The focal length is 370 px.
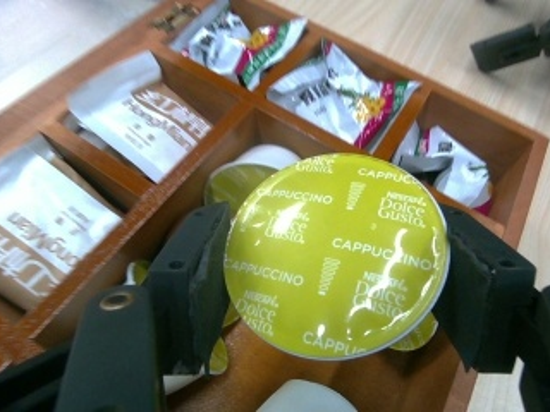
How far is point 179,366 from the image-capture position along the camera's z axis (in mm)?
73

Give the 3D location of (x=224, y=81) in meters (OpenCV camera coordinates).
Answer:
(-0.024, -0.058, 0.176)

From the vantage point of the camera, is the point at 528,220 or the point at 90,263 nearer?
the point at 90,263

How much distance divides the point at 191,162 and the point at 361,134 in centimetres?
8.2

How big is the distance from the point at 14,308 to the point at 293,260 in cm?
11.3

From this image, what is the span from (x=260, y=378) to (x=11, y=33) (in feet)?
0.873

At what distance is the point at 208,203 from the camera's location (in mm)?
171

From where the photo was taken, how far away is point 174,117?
17.7 cm

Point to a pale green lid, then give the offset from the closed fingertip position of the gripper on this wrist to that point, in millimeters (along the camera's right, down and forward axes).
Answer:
[238,181], offset (-29, -18, 45)

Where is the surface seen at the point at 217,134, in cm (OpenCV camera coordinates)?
(-2.4, -3.1, 16.1)

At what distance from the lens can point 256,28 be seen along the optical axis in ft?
0.691

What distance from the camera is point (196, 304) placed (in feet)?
0.235

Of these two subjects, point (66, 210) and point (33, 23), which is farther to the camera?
point (33, 23)

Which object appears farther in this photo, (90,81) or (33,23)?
(33,23)

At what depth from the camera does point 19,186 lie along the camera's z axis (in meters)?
0.151

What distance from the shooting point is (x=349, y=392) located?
0.158 m

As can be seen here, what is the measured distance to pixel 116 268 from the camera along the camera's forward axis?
0.446 feet

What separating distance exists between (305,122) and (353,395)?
0.120 m
